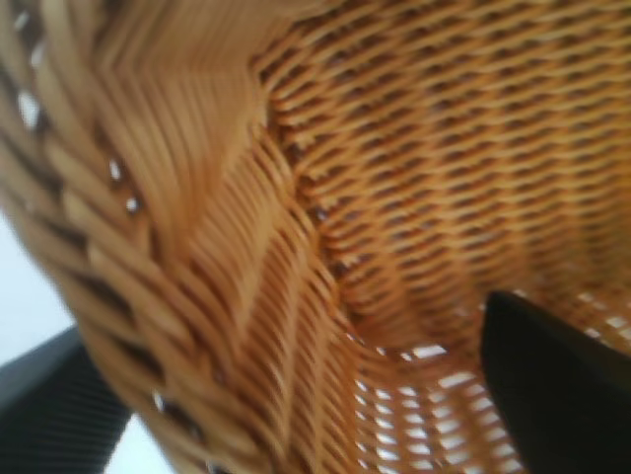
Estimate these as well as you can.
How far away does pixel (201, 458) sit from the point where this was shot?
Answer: 3.2 in
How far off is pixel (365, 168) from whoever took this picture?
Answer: 6.0 in
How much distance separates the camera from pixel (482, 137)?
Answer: 6.0 in
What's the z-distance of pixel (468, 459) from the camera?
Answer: 6.4 in
